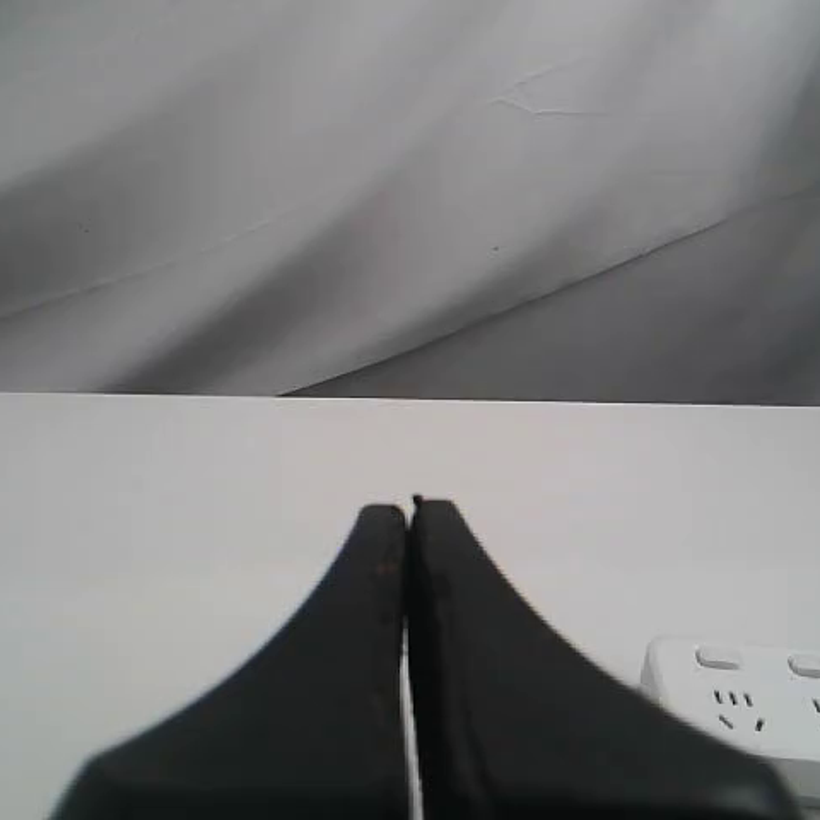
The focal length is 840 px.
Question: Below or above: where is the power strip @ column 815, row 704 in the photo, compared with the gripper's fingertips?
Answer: below

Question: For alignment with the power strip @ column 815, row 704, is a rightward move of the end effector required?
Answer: yes

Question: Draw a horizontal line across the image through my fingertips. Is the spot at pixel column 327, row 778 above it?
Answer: no

